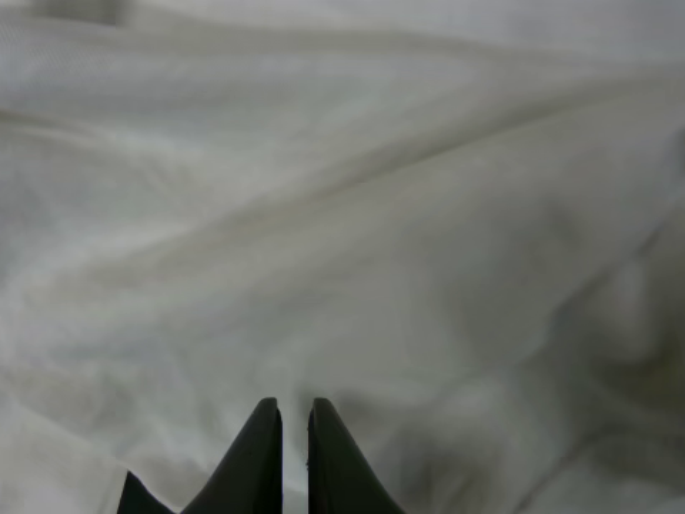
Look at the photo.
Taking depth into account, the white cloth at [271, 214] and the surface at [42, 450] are 8.7 cm apart.
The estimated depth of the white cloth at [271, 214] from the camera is 11.4 cm.
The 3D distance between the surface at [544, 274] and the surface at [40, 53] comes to 13.7 cm.
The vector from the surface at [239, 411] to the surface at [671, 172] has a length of 12.1 cm.
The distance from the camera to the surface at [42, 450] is 11.5 cm.
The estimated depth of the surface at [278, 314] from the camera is 11.5 cm.
